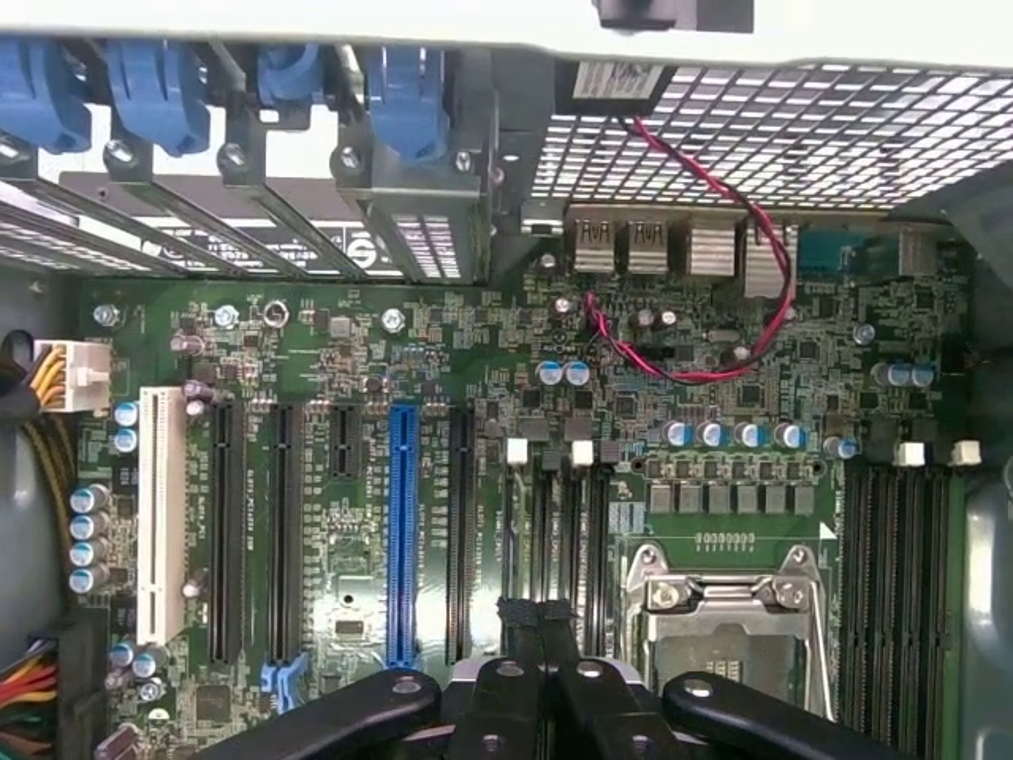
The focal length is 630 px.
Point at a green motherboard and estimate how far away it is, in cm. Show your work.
Location: (322, 372)
Edges: (187, 495), (961, 493)
Apparent span = sqrt((961 - 187)^2 + (495 - 493)^2) = 774 px
Physical span: about 28.5 cm
Depth = focal length * physical span / apparent span = 630 * 28.5 / 774 = 23.2 cm
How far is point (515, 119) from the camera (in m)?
0.129
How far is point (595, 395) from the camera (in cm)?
22.7
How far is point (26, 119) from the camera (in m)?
0.102
